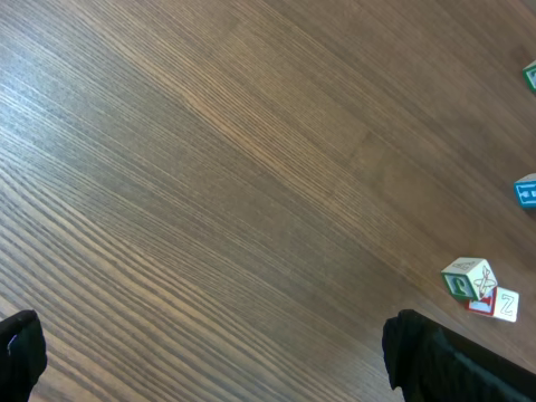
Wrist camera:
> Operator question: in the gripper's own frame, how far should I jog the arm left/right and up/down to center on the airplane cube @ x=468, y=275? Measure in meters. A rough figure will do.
right 0.24 m and down 0.14 m
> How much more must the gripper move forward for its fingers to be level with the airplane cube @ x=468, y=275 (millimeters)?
207 mm
